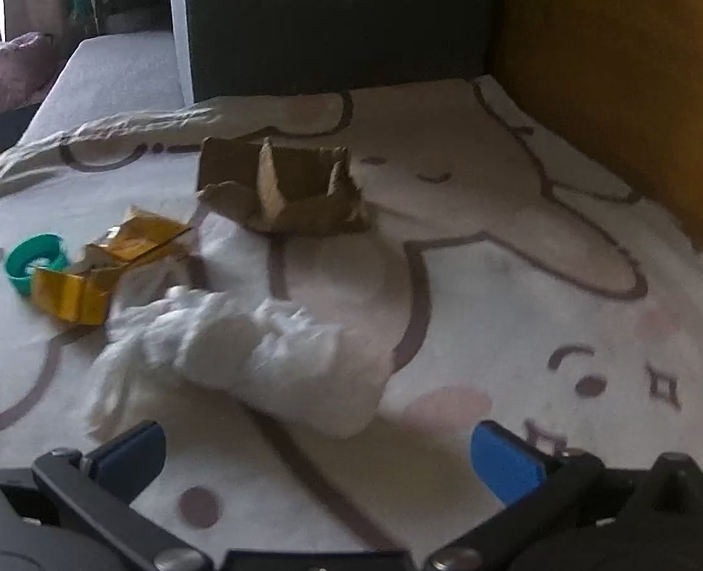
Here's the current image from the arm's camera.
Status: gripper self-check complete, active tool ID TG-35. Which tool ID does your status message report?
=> It's TG-35.
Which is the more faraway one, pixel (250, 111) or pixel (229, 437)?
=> pixel (250, 111)
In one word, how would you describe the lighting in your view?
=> Dim
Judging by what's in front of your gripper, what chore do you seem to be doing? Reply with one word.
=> Tidying
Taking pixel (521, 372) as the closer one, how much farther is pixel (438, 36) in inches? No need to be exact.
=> 9
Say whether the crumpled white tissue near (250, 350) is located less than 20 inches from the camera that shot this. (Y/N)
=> Y.
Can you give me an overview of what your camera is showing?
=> I'm looking over a pale cloth printed with cartoon faces and brown outlines, with my two open gripper fingers at the bottom of the view. On the cloth are a crumpled white tissue or thin plastic bag, a torn brown cardboard piece, a crumpled yellow wrapper or carton and a green ring-shaped item. Behind them are a dark panel, a brown wooden-looking surface and a grey surface off to the left.
